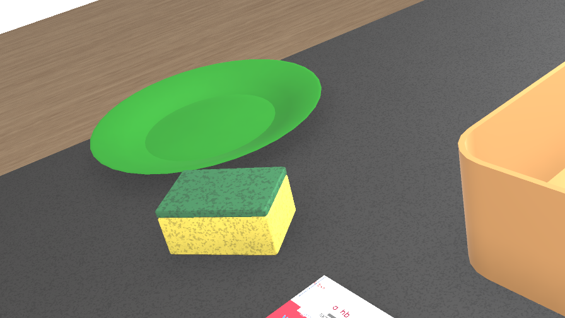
**Question:** Which one is more in the foreground, the sponge at (227, 211) or the plate at (205, 116)?
**Answer:** That's the sponge.

**Question:** distance from camera to the point at (474, 240) (m)?
**Answer:** Close to 0.416 metres.

**Question:** distance from camera to the point at (447, 166) (m)?
**Answer:** The depth is 0.536 metres.

**Question:** What depth would a depth sensor at the camera report for the point at (152, 204) (m)?
**Answer:** Somewhere near 0.580 metres.

**Question:** What's the camera depth reading for the point at (300, 94) (m)?
**Answer:** About 0.671 metres from the camera.

**Question:** 1.2 metres: is the point at (434, 200) farther than that from the camera? Return a boolean.
**Answer:** False

**Question:** Is the distance from the camera to the point at (522, 229) smaller than the distance from the camera to the point at (161, 238)? Return a boolean.
**Answer:** True

